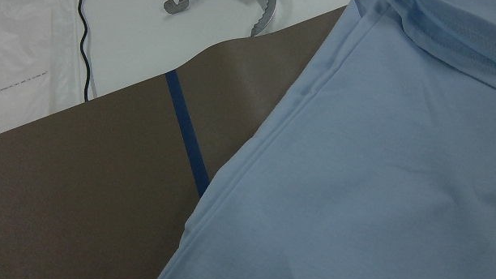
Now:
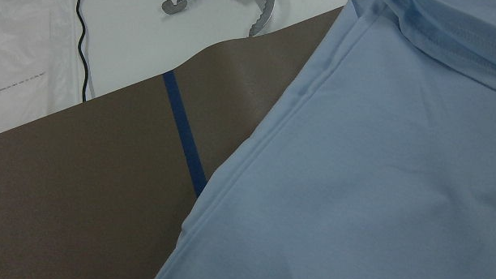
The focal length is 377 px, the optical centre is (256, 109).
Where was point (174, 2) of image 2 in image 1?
[176, 2]
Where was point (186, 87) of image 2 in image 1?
[189, 86]
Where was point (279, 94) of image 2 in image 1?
[281, 94]
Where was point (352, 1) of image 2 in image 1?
[355, 0]
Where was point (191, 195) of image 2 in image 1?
[194, 195]
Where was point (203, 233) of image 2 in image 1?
[206, 232]
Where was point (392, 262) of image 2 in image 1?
[396, 262]
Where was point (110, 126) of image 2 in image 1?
[113, 125]
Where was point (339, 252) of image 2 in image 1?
[342, 252]
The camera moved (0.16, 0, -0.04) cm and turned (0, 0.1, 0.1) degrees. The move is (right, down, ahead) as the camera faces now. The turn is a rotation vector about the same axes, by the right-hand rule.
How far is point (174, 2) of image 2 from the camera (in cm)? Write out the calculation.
In image 1: (176, 2)
Lens distortion: small
Corrected for the turn = (176, 2) rotated by (0, -0.1, -0.1) degrees = (175, 2)
Disparity in x = 175 - 174 = 1 px, too small to triangulate
Depth by eye ≈ 53.6 cm
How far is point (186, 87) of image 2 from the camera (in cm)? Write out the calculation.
In image 1: (189, 86)
Lens distortion: small
Corrected for the turn = (189, 86) rotated by (0, -0.1, -0.1) degrees = (188, 86)
Disparity in x = 188 - 186 = 2 px, too small to triangulate
Depth by eye ≈ 31.9 cm
